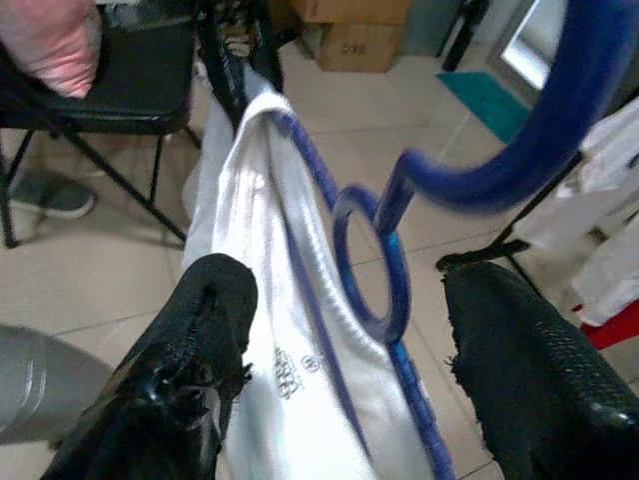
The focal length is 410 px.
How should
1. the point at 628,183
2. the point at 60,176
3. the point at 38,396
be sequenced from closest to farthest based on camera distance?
1. the point at 38,396
2. the point at 628,183
3. the point at 60,176

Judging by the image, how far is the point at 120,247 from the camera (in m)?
0.956

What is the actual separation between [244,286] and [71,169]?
1180 mm

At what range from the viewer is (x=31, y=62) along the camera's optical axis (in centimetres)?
68.9

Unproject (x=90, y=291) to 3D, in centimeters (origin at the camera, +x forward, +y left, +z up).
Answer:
(88.6, 51.1, -11.9)

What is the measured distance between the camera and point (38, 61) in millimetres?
690

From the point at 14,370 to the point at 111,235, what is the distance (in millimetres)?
714

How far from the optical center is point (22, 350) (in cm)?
33.0

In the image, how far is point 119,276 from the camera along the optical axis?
0.915m

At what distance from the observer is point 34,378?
328 mm

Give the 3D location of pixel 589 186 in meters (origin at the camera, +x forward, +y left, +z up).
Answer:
(0.751, -0.507, 0.096)

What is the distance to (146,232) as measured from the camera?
0.994 metres

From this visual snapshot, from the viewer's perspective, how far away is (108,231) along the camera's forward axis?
0.975m

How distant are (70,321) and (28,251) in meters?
0.205

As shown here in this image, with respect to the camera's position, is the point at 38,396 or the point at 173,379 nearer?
the point at 173,379

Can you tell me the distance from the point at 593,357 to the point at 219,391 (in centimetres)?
6.2

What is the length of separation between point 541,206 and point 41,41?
975 millimetres

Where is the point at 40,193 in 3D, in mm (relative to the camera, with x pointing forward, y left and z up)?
(973, 684, 108)

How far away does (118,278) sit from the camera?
0.912 m

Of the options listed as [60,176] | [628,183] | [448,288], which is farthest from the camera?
[60,176]

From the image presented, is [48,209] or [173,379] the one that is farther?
[48,209]

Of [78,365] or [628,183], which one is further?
[628,183]

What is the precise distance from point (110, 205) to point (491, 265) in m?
1.096
